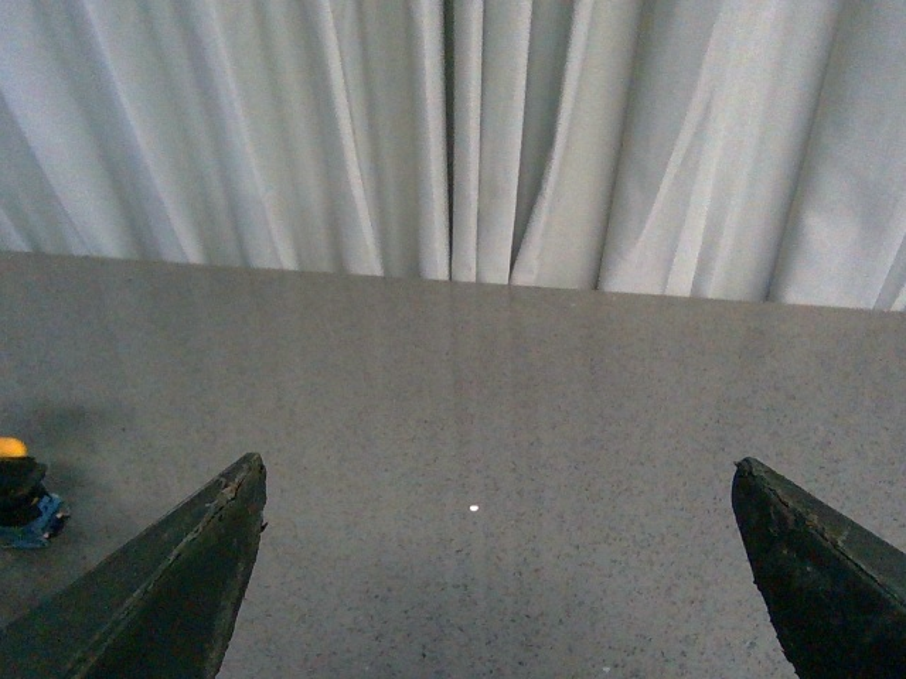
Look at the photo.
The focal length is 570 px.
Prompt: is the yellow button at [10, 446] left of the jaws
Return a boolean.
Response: True

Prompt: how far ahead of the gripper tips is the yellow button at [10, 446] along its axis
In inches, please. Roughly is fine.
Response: 8

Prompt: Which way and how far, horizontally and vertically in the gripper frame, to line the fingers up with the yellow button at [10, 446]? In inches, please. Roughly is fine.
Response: left 11, down 6

